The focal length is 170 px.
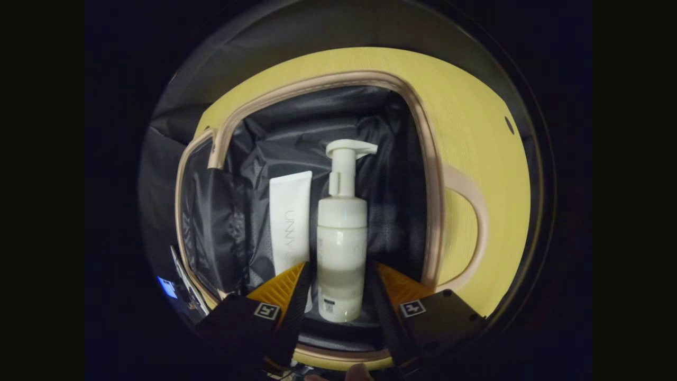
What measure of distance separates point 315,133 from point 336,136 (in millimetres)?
26

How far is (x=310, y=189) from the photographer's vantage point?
17.9cm

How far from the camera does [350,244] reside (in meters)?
0.119

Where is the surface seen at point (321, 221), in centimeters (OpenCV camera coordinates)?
(-1.0, 1.2, 12.7)

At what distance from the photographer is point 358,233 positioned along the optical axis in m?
0.121

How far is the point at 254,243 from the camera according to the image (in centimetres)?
20.9

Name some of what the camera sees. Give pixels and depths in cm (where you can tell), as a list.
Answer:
- white tube [289,222]
- pump bottle [341,248]: 11.9 cm
- suitcase [431,174]

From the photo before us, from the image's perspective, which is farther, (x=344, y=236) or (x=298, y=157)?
(x=298, y=157)

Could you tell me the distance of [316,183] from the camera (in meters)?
0.178

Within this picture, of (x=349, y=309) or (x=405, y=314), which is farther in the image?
(x=349, y=309)

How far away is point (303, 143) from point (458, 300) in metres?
0.210

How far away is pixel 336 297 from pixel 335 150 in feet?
0.430

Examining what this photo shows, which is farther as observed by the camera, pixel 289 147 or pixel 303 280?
pixel 289 147

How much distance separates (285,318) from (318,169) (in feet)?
0.505

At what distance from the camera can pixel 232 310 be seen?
0.059 metres

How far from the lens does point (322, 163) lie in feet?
0.573

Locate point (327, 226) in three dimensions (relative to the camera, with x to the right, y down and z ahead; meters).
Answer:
(-0.006, 0.015, 0.123)

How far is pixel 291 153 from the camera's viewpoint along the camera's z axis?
7.38 inches
